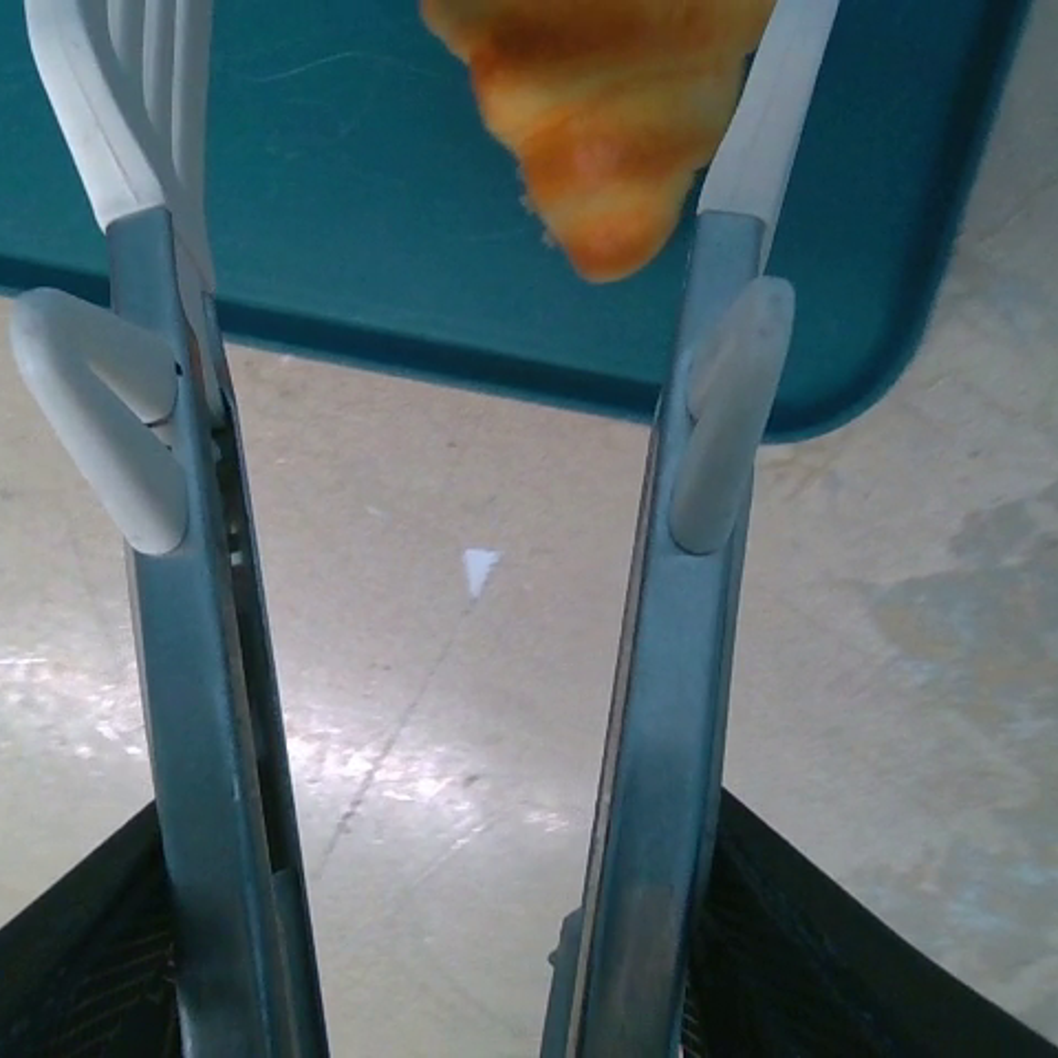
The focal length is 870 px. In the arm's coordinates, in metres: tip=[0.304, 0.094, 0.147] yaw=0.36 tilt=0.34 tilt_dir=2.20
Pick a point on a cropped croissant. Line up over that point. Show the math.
Cropped croissant: at (605, 111)
Spot straight below the gripper: (492, 561)
Offset right in the image: about 0.026 m
Offset up in the image: about 0.102 m
Image right, in the arm's axes = (cos(yaw), sin(yaw)) = (cos(0.36), sin(0.36)) = (0.936, 0.352)
Image up, in the arm's axes = (-sin(yaw), cos(yaw)) = (-0.352, 0.936)
Move = offset right * image right + offset up * image up = 0.026 * (0.936, 0.352) + 0.102 * (-0.352, 0.936) = (-0.012, 0.105) m
New position = tip + move = (0.304, 0.094) + (-0.012, 0.105) = (0.292, 0.199) m
Length of the move = sqrt((-0.012)^2 + 0.105^2) = 0.106 m
Lined up before the move (within 0.02 m)? 0.106 >= 0.02, so no
